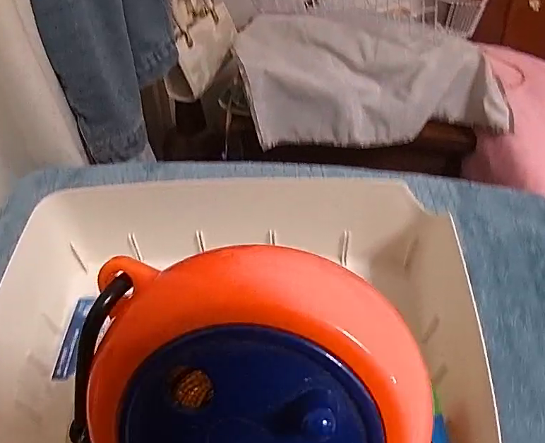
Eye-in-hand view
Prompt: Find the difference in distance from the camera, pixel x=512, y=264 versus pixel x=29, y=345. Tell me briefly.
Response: by 7.7 centimeters

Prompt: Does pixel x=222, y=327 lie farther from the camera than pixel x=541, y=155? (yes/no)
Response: no

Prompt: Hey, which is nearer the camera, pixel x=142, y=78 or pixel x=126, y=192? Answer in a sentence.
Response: Pixel x=126, y=192 is nearer.

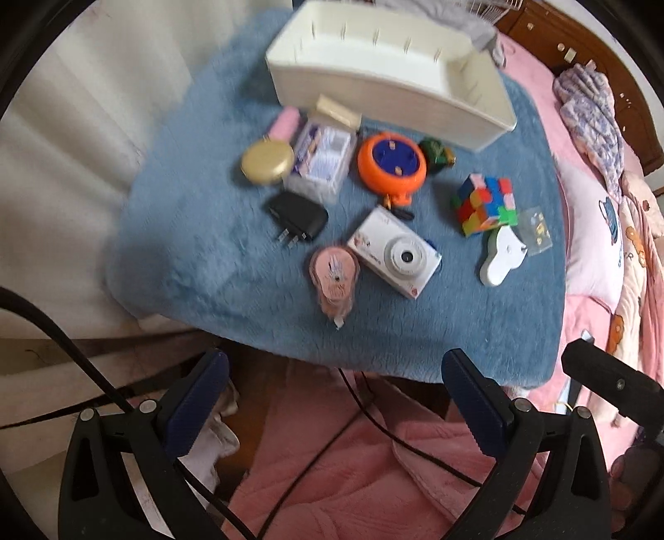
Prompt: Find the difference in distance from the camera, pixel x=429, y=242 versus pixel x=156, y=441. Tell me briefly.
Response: by 19.7 centimeters

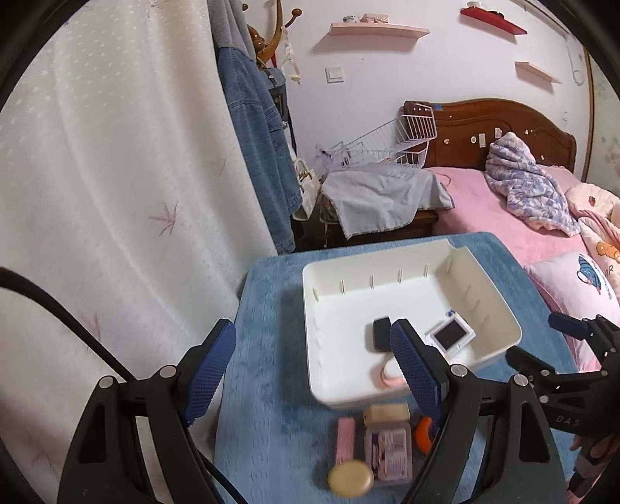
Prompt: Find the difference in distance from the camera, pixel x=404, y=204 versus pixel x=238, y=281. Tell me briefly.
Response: by 29.2 centimeters

